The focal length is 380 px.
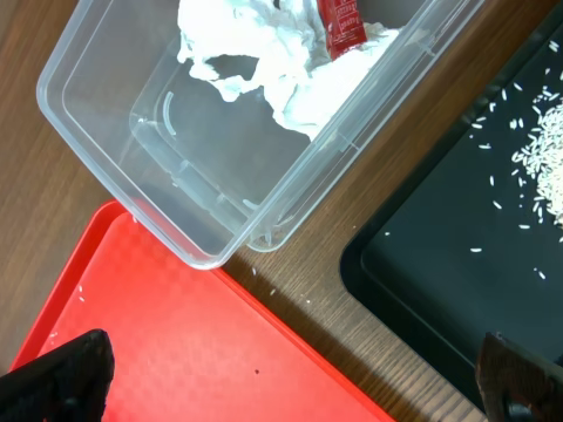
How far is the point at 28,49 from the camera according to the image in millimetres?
405

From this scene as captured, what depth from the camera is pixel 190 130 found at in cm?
33.8

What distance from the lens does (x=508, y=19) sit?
253 millimetres

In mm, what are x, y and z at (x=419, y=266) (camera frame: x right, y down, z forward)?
(103, 42, 281)

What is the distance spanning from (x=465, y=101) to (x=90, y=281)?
37.7 cm

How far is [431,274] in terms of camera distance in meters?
0.28

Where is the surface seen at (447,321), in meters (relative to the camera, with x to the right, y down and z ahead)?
(0.123, 0.082, 0.277)

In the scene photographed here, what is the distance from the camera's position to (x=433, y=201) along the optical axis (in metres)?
0.27

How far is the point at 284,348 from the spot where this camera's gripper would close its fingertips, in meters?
0.24

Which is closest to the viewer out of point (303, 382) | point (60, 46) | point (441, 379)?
point (60, 46)

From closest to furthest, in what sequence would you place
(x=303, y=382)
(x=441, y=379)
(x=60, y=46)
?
(x=60, y=46), (x=441, y=379), (x=303, y=382)

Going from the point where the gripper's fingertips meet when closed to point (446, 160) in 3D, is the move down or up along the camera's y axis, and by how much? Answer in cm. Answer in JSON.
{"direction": "up", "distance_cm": 7.1}

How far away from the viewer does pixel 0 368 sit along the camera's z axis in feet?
1.48

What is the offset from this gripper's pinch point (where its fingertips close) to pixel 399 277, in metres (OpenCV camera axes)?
(0.087, 0.016, 0.191)

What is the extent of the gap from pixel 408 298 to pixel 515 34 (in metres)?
0.20

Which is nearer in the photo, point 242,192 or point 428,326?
point 428,326

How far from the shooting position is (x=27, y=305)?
429mm

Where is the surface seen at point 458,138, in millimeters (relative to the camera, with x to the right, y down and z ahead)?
(126, -51, 266)

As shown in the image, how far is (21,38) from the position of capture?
0.41 m

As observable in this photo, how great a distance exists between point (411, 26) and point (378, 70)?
0.081 ft

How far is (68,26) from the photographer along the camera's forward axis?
0.25 meters

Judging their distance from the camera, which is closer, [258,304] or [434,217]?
[434,217]

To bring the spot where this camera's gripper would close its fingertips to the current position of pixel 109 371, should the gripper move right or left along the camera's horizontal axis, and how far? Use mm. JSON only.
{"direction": "left", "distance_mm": 46}

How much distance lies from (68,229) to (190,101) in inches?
7.64

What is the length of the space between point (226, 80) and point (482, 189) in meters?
0.21

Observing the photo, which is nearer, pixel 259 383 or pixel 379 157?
pixel 379 157

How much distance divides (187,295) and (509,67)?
0.31m
